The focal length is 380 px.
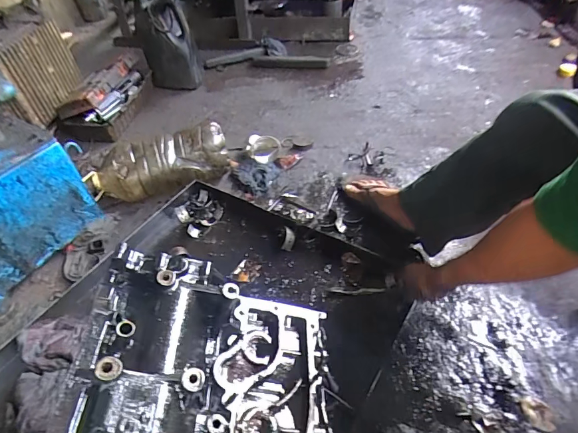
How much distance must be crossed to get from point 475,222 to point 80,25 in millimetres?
2629

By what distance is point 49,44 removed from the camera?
1399mm

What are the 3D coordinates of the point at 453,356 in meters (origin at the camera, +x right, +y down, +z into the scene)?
(0.333, 0.282, 0.766)

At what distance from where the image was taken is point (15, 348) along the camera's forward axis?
0.798 meters

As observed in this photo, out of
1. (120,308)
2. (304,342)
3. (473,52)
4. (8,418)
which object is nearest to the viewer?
(120,308)

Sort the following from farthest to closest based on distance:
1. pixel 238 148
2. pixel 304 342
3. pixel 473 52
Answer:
pixel 473 52, pixel 238 148, pixel 304 342

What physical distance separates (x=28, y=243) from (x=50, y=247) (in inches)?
2.15

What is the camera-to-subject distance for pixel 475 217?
777 millimetres

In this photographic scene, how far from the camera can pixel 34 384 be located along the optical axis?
760mm

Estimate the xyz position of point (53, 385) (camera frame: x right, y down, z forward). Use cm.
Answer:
(-46.9, 33.7, 76.2)

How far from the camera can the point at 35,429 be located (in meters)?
0.696

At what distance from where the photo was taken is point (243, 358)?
536 millimetres

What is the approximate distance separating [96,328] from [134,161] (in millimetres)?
748

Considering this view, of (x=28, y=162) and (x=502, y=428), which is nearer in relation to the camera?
(x=502, y=428)

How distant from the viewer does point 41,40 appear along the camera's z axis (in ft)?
4.491

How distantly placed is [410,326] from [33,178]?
903 mm

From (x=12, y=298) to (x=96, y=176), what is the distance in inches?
14.87

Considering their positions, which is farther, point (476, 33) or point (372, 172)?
point (476, 33)

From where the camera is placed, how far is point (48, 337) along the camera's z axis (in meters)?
0.843

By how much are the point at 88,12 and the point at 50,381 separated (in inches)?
93.36

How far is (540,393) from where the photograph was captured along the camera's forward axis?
2.324 ft

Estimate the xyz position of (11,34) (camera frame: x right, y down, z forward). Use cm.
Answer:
(-91.7, -60.3, 127.2)

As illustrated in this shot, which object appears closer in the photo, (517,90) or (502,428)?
(502,428)
